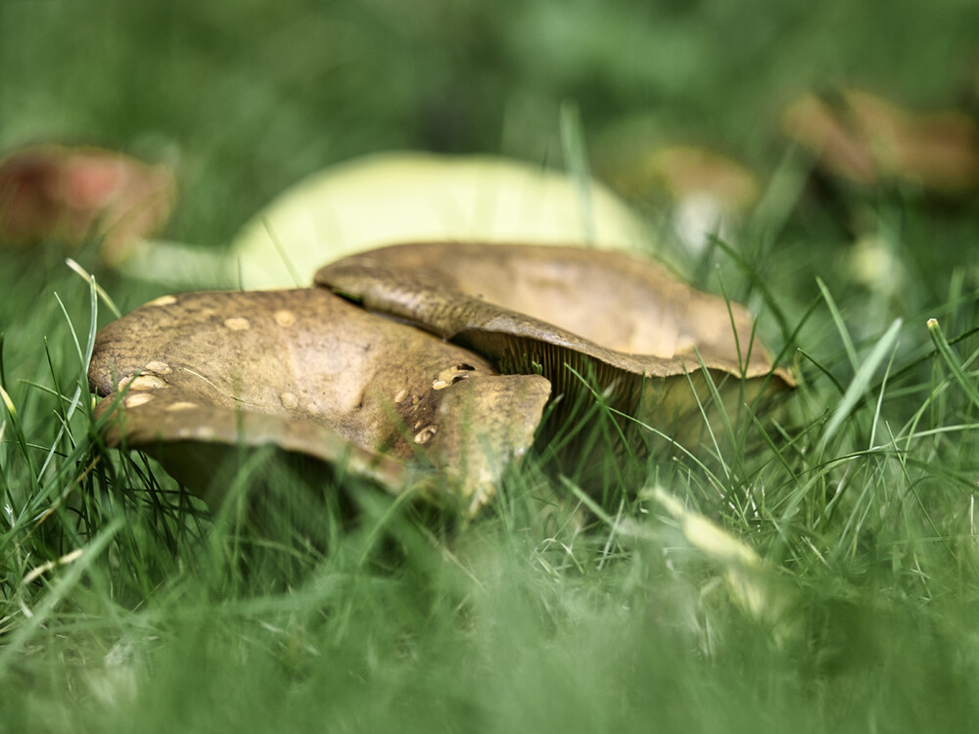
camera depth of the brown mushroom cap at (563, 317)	10.2 inches.
